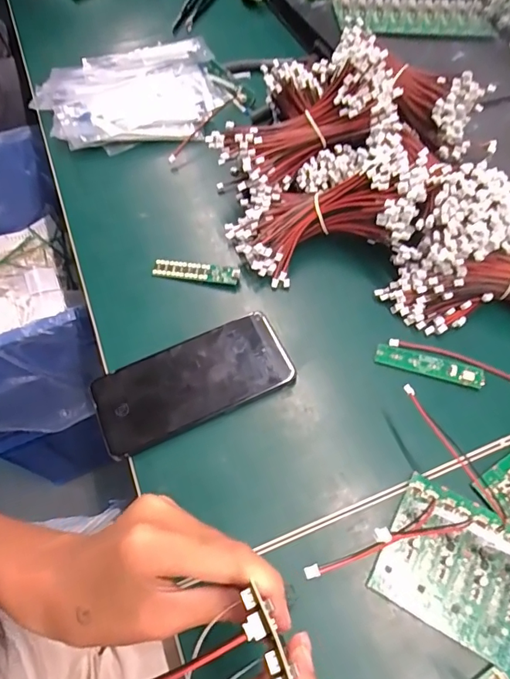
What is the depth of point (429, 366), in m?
0.360
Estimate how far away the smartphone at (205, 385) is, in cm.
36.4
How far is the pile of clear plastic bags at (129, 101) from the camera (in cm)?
54.5
